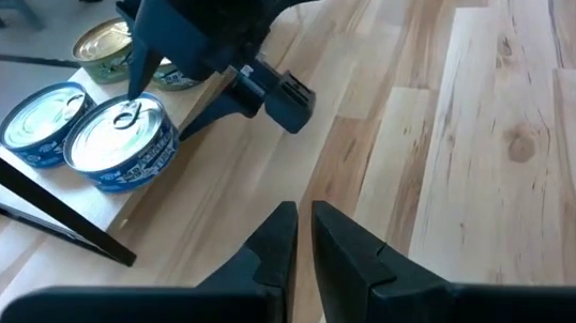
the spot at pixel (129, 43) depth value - 36.0 centimeters
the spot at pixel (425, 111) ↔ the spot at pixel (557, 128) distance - 9.8 centimeters
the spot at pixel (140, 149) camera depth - 25.4 centimeters
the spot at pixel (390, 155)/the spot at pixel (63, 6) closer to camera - the spot at pixel (390, 155)
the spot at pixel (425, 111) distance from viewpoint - 31.7 centimeters
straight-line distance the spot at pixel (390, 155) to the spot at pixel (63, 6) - 394.8 centimeters
